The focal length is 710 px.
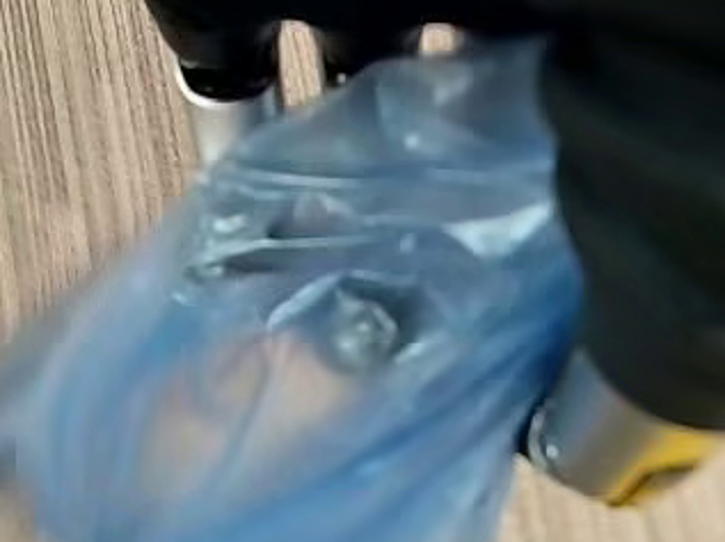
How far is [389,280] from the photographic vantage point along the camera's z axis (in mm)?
131

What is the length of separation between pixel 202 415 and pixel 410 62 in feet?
0.239

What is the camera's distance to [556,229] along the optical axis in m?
0.127

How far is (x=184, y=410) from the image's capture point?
0.134 meters

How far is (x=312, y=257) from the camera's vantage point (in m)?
0.135

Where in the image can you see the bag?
(291, 421)

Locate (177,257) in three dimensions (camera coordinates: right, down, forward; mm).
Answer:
(-33, -2, 140)

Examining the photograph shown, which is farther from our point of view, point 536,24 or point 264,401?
point 264,401

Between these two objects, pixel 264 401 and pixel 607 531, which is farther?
pixel 607 531

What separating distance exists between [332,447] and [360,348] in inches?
0.72

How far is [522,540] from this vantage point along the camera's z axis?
77.9 cm

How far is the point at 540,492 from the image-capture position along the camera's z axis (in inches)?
31.89

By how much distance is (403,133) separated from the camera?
13.4 cm

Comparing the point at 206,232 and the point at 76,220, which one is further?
the point at 76,220

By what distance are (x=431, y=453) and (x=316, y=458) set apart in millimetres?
20

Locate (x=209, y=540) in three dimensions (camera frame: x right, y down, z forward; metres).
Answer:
(-0.026, 0.047, 0.128)

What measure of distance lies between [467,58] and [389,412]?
63mm

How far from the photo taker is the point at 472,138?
132 millimetres
